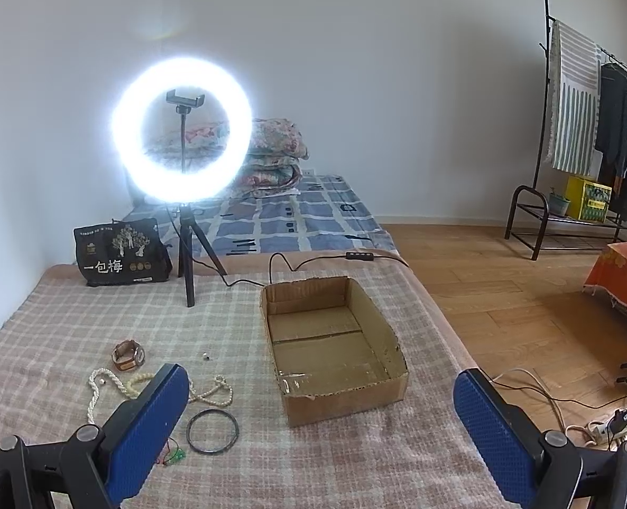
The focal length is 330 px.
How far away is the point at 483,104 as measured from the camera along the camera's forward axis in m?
1.683

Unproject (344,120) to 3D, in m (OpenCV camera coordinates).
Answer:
(0.171, -0.757, 1.715)

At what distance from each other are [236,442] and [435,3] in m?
2.174

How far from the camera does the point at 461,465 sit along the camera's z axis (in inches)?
11.87

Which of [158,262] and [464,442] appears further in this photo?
[158,262]

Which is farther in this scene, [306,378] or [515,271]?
[515,271]

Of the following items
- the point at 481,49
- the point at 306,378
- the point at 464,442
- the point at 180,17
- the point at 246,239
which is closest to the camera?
the point at 464,442

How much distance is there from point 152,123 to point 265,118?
61.9 cm

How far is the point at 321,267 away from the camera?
0.763 metres

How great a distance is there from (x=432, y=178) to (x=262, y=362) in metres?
1.759

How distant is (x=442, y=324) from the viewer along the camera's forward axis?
57.3 cm

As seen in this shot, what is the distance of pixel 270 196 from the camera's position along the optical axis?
53.88 inches

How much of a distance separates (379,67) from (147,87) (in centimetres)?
150.3

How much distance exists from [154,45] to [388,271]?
1.642m

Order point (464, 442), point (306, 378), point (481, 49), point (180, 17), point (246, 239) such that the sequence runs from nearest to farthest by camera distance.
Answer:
1. point (464, 442)
2. point (306, 378)
3. point (246, 239)
4. point (180, 17)
5. point (481, 49)

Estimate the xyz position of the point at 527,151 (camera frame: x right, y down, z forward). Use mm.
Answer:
(1477, -736, 1821)

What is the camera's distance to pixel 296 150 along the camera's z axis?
1.273 metres

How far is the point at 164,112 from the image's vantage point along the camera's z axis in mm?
1555

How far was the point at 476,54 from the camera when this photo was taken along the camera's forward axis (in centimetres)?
153.6

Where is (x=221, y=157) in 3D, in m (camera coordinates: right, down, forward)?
(-0.166, -0.177, 0.553)

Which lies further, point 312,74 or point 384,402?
point 312,74

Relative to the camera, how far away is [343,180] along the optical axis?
171.4 cm

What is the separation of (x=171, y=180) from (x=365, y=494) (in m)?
0.593
